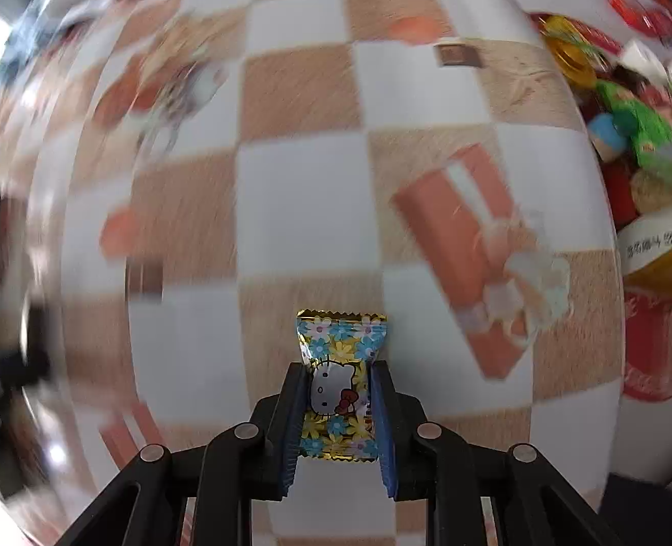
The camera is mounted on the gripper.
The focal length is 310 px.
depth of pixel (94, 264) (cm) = 13.9
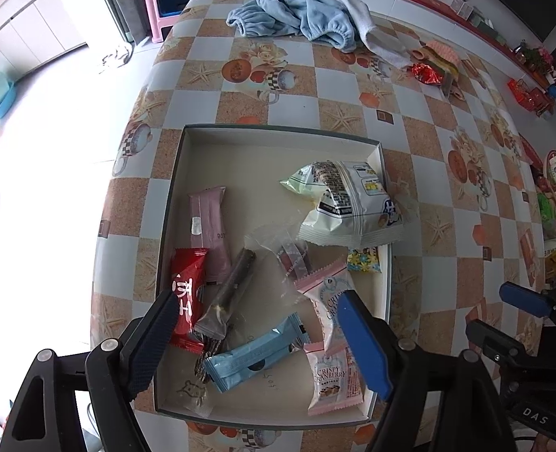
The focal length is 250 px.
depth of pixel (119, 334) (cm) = 19.6
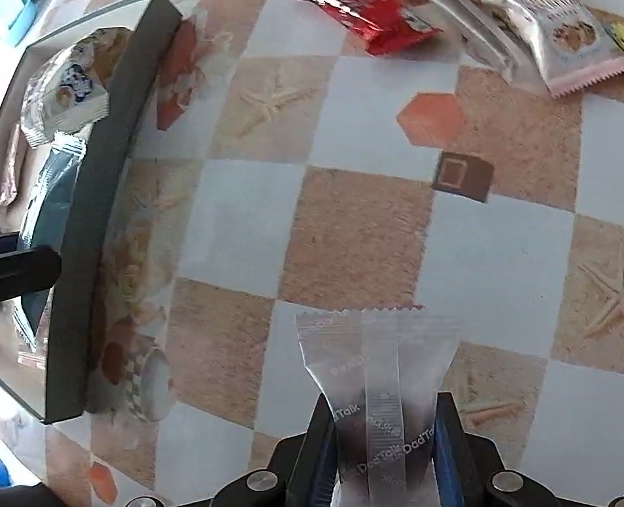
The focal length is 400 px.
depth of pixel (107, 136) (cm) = 21.6
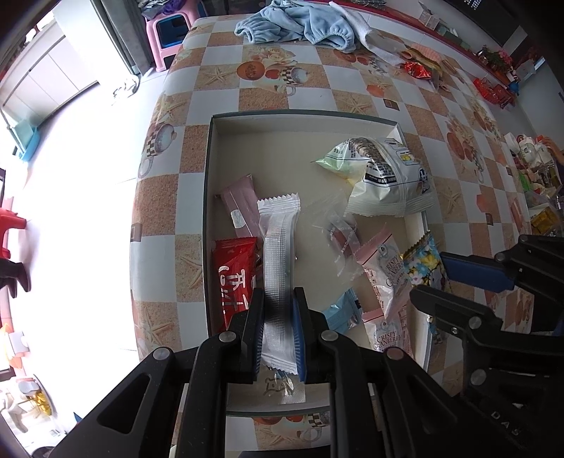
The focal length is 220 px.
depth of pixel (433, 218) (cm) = 21.6
